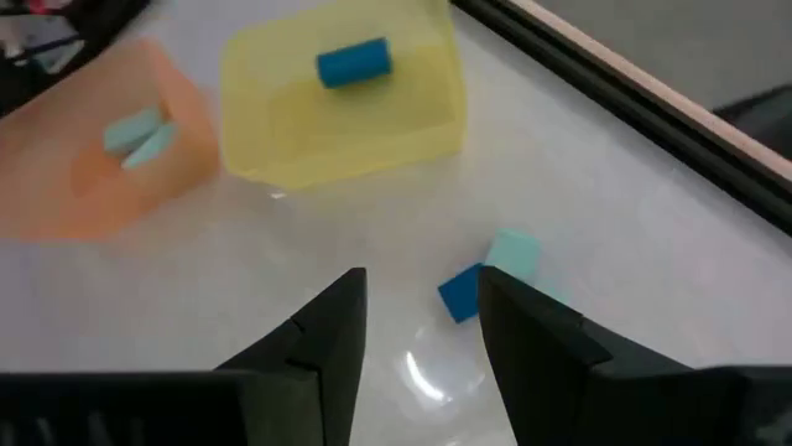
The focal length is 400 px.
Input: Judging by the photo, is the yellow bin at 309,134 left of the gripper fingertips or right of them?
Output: Left
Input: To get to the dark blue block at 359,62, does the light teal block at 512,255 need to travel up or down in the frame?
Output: Up
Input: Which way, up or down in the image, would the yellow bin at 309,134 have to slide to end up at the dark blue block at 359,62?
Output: Up
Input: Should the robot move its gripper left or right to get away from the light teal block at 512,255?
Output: Left
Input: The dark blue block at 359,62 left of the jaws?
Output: Yes
